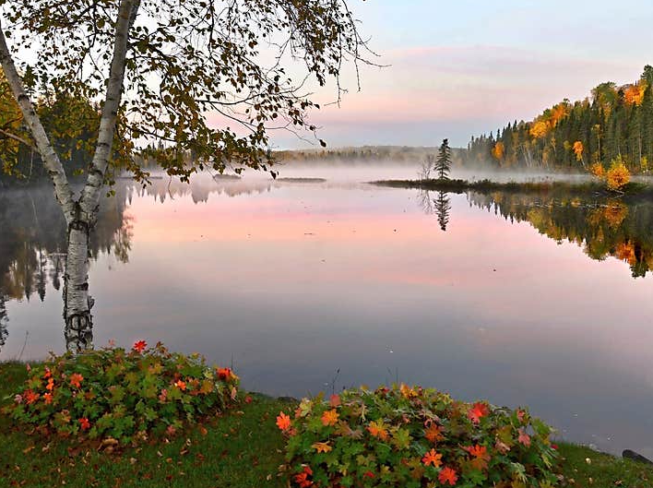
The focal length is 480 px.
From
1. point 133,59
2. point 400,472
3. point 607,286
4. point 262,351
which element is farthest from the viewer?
point 607,286

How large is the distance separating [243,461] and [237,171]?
5521 millimetres

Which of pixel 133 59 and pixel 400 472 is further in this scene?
pixel 133 59

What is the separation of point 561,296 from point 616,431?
15985 millimetres

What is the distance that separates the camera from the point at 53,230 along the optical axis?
4848 centimetres

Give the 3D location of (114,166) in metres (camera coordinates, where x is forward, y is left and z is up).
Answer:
(11.87, 5.15, 1.87)

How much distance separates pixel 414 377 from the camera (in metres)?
16.1

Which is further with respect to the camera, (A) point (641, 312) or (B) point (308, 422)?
(A) point (641, 312)

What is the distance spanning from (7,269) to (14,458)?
27963 millimetres

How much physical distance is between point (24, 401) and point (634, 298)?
29.7m

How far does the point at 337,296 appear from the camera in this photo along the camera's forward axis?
26.6 metres

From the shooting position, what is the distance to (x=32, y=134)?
407 inches

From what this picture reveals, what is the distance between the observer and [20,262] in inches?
1284

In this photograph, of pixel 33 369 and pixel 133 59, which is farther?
pixel 133 59

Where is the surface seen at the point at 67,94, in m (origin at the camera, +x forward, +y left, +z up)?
(11.69, 6.16, 3.54)

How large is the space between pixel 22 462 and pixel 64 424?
0.77 metres

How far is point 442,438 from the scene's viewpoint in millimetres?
6670

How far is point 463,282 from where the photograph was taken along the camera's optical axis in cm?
3062

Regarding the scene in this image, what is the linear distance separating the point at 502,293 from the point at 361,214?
44990mm

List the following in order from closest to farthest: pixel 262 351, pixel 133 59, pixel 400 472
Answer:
pixel 400 472 → pixel 133 59 → pixel 262 351

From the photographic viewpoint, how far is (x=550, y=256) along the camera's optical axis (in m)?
40.0

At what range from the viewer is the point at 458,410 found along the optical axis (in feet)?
23.5

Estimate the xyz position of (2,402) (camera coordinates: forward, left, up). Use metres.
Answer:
(8.71, 5.91, -2.90)
